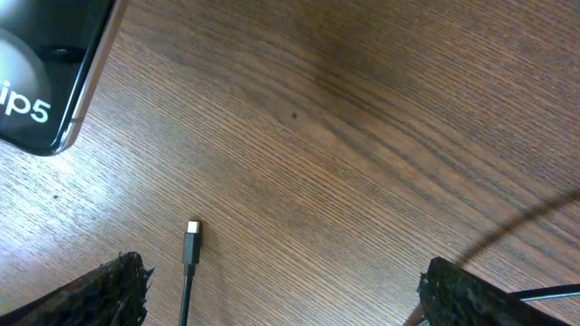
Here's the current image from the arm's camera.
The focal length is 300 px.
<question>How far does pixel x=392, y=40 lie from the point of view of this shot? Report lengths in cm.</question>
<answer>15.5 centimeters.</answer>
<question>Find the real distance, not the image one, between pixel x=555, y=148 and pixel x=467, y=263. Report lengths in cm.</question>
<answer>7.3 centimeters.</answer>
<question>Need depth of pixel x=467, y=263 from the camera. Report lengths in cm.</question>
<answer>15.7 centimeters.</answer>
<question>Of pixel x=555, y=148 and pixel x=116, y=94, which is a longer way from the camera?</question>
<answer>Pixel x=116, y=94.</answer>
<question>depth of pixel x=564, y=40
Report lengths in cm.</question>
<answer>14.2 centimeters.</answer>
<question>what is distance between pixel x=116, y=94 and pixel x=564, y=40
Report lengths in cm.</question>
<answer>24.6 centimeters.</answer>
